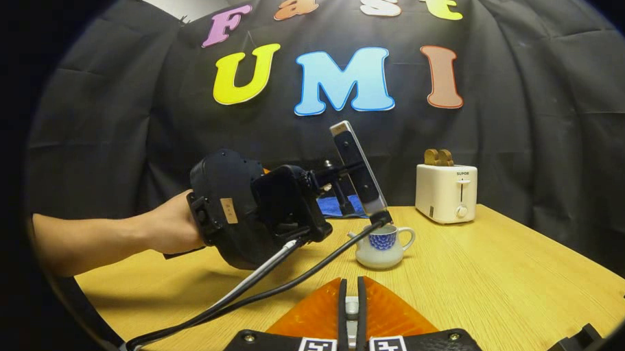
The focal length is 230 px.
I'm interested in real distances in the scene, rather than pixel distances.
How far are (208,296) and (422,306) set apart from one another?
27.3 cm

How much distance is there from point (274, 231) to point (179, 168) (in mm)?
878

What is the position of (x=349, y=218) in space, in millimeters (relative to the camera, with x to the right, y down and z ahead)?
(105, 140, 609)

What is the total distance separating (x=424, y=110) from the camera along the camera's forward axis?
0.660 m

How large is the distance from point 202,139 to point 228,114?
0.522 ft

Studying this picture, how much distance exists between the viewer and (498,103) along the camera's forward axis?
548 millimetres

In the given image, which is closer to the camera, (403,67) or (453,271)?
(453,271)

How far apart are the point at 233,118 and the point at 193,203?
714 millimetres

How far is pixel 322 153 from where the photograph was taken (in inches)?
29.47

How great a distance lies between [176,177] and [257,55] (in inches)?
26.96

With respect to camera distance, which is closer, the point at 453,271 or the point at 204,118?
the point at 453,271

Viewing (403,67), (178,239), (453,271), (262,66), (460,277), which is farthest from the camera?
(262,66)

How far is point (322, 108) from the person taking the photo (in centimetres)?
73.2

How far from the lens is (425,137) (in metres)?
0.667

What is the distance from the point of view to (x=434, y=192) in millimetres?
484

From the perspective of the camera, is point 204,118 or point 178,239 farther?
point 204,118

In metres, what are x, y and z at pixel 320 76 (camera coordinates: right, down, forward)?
(0.014, -0.412, 0.729)

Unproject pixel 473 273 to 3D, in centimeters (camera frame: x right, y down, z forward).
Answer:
(22.6, 16.2, 22.1)

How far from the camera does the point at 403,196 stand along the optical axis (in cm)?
69.9

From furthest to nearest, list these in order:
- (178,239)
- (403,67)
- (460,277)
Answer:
1. (403,67)
2. (460,277)
3. (178,239)

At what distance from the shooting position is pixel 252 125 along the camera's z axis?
789 mm

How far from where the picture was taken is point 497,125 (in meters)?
0.562

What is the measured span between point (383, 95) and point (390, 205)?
0.438 m
